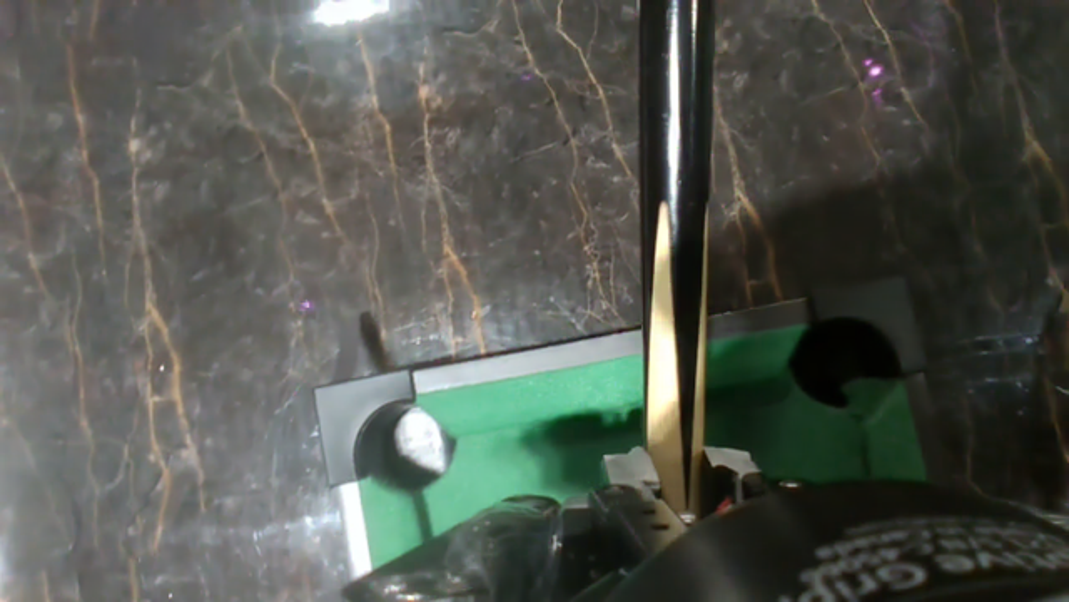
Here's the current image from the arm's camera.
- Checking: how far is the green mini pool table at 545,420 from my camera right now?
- 294 mm
